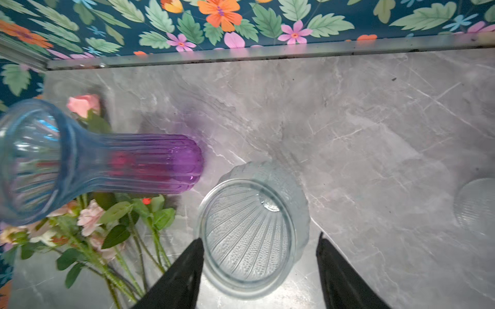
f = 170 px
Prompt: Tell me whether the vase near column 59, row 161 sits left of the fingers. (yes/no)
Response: Yes

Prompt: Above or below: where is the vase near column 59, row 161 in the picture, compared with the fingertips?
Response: Above

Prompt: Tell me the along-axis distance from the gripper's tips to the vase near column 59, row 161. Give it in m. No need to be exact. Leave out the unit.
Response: 0.06

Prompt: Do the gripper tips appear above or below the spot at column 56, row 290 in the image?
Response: Above

